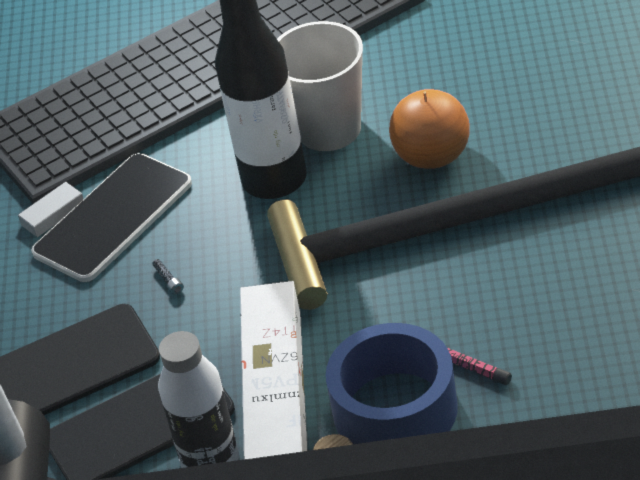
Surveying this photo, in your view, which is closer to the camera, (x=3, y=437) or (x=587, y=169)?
(x=3, y=437)

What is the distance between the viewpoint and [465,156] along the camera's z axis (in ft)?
5.729

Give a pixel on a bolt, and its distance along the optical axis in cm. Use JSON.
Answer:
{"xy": [168, 277], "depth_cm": 167.4}

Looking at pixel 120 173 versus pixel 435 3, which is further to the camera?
pixel 435 3

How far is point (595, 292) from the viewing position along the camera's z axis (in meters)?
1.610

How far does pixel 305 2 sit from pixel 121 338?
17.37 inches

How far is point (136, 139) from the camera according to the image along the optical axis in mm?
1800

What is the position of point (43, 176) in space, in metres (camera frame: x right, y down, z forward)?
(-0.250, -0.057, 1.777)

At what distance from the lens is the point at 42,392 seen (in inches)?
63.07

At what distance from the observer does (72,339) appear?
1.640m

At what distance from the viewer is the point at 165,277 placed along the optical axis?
65.99 inches

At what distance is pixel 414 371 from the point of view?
1.569 metres

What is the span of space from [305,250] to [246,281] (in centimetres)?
6.0

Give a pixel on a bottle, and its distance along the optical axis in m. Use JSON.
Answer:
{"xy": [194, 403], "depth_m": 1.459}

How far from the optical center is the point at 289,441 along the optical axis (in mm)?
1490

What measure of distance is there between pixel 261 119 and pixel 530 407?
1.138 ft

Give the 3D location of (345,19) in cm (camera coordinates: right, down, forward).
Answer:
(2.4, -21.1, 188.1)

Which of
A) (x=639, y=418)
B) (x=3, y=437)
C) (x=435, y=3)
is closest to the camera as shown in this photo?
(x=639, y=418)

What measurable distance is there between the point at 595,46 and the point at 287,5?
0.991ft
